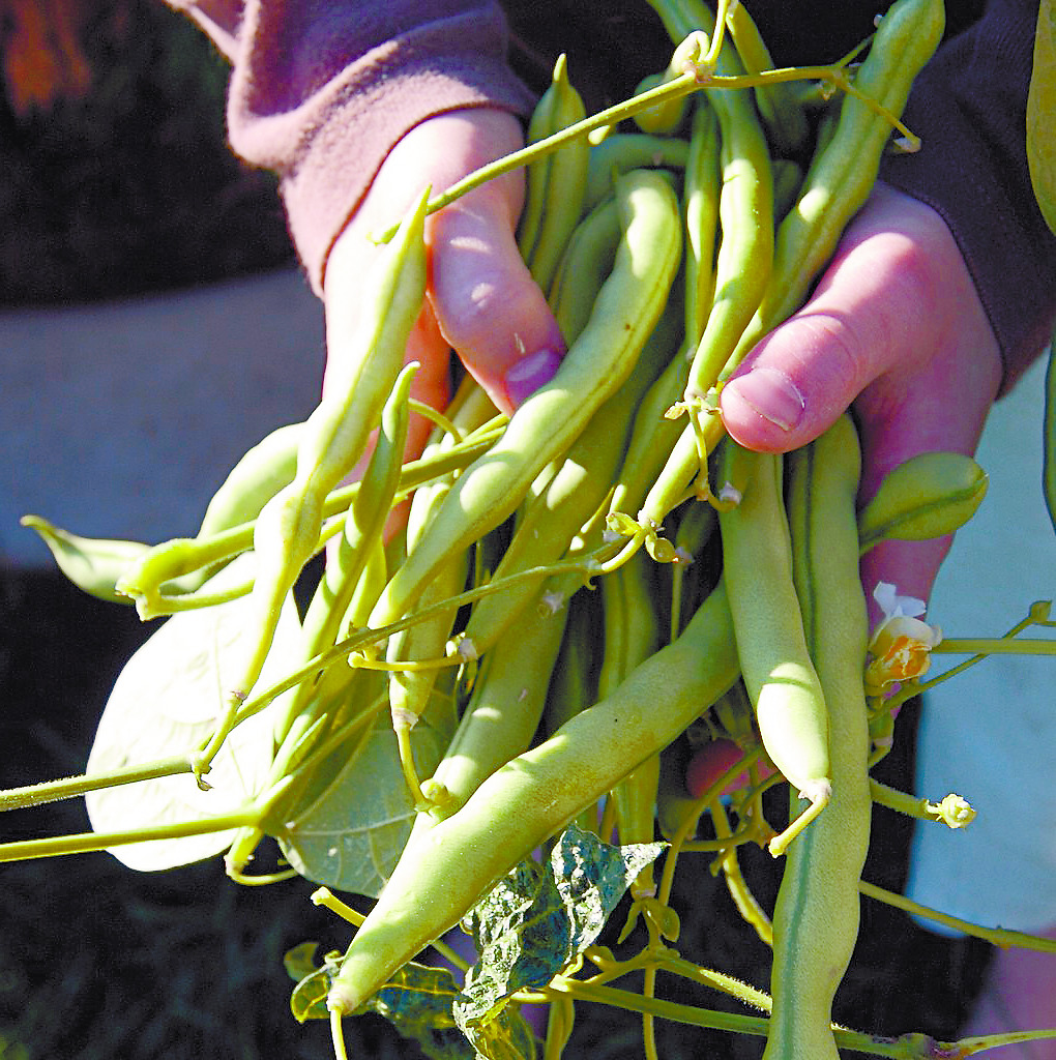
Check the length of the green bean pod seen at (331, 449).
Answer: 0.12 m
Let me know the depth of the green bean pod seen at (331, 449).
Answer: 0.34 m
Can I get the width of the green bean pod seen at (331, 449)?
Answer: 0.01 m
